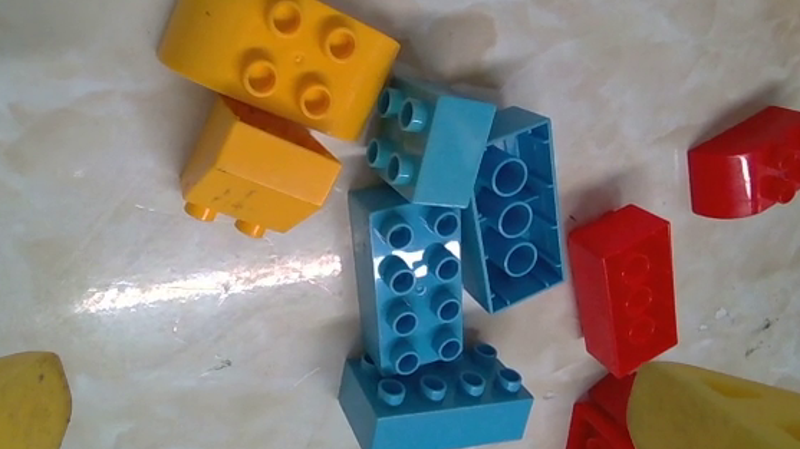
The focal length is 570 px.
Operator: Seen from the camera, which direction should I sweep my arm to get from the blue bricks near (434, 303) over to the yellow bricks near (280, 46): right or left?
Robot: Left.
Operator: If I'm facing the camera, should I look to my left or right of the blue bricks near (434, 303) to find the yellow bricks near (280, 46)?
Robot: Right.
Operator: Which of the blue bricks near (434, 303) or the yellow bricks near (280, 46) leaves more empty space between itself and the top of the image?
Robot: The blue bricks.
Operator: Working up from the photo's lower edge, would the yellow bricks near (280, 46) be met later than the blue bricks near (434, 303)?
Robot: Yes.
